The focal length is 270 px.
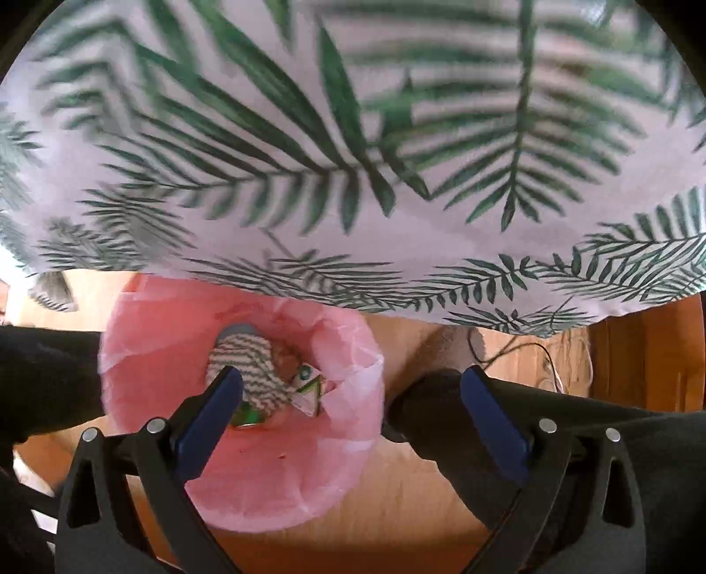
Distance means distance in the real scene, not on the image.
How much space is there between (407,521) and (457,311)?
53.3cm

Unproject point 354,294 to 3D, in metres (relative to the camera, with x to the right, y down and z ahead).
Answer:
(0.004, 0.001, 0.195)

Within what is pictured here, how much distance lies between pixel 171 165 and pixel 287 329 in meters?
0.363

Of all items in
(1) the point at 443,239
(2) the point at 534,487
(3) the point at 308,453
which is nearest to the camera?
(2) the point at 534,487

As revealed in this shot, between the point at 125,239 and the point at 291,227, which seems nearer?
the point at 291,227

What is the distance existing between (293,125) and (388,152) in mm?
26

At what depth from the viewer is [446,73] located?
37 millimetres

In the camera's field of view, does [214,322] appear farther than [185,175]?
Yes

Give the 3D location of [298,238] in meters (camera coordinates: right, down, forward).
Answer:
(-0.023, -0.025, 0.122)

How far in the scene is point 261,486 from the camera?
0.250 meters

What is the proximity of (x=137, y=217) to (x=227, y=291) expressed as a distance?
26.3 centimetres

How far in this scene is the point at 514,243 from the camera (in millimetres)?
103

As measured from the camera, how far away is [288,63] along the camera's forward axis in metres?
0.039

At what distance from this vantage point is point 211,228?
0.122 meters

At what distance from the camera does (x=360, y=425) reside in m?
0.222

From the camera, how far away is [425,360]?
1.584 feet

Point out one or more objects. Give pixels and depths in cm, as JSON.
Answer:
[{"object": "carton", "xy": [311, 393], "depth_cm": 45.2}, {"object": "leaf-print tablecloth", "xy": [309, 133], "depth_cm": 6.0}, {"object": "bin", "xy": [247, 477], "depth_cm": 27.2}, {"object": "floor", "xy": [419, 508], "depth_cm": 44.0}, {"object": "cloth", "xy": [252, 367], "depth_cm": 41.3}]

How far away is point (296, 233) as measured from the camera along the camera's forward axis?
118mm
